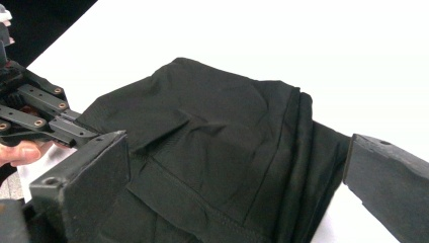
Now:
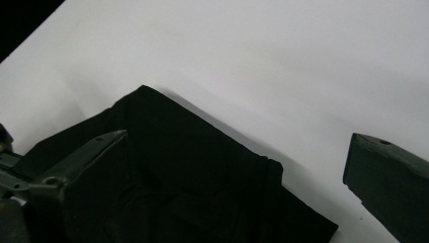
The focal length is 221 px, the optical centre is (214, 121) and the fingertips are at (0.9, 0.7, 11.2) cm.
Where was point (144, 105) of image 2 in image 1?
[182, 71]
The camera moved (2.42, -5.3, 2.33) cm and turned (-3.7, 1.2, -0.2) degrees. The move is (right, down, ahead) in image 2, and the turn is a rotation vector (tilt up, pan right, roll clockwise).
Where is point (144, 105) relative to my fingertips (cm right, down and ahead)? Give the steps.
In image 1: (182, 71)
Lens distortion: small
With the camera's turn undone = (182, 71) rotated by (3.7, -1.2, 0.2) degrees = (177, 55)
Parallax in y = 55 - 105 = -50 px
Pixels from centre = 55 - 121 = -66 px
Depth = (focal length · move down - pixels from centre · move ahead) / parallax = (221 · (-5.3) - (-66) · 2.33) / (-50) = (-1171.3 - (-153.78)) / (-50) = -1017.52 / (-50) = 20.4 cm
Right of the camera = (x - centre x) · depth / focal length = (144 - 214) · 20.4 / 221 = -6.5 cm
Down from the camera = (y - centre y) · depth / focal length = (105 - 121) · 20.4 / 221 = -1.5 cm
Offset = (right, down, depth) - fingertips = (-6.5, -1.5, 20.4) - (0.9, 0.7, 11.2) = (-7.4, -2.2, 9.2) cm
Between the fingers? no
